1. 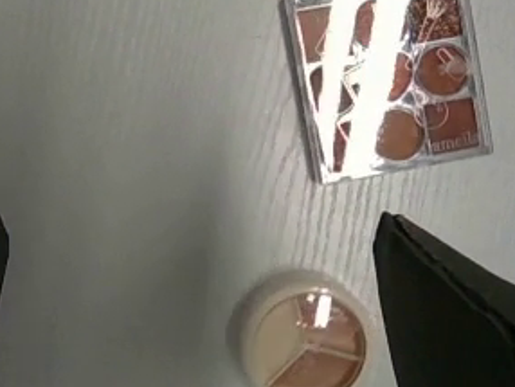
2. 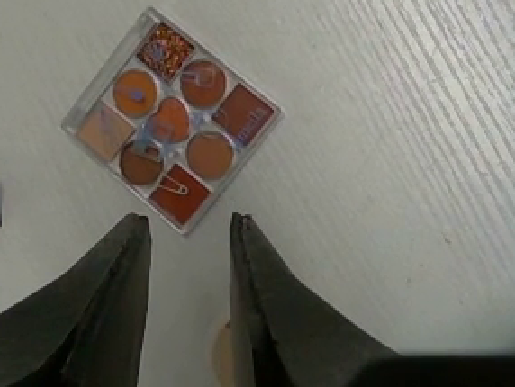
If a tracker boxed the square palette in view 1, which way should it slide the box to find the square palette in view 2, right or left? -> left
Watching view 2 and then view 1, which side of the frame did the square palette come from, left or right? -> left
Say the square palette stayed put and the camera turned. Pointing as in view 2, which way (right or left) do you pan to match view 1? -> left
